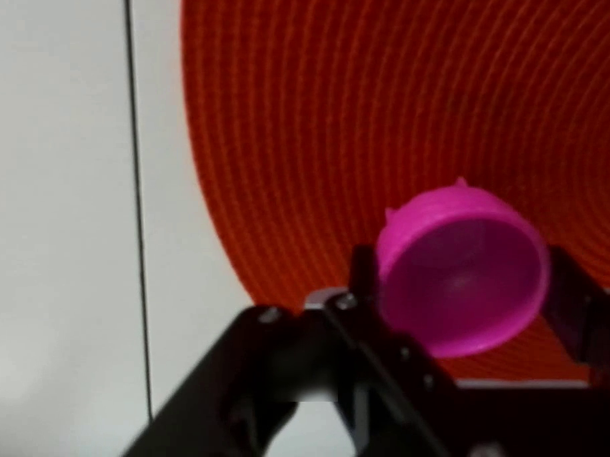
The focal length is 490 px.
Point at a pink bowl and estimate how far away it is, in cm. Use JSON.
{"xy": [462, 251], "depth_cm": 17.8}
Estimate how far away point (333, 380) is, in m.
0.118
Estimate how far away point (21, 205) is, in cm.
16.3
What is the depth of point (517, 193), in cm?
17.6
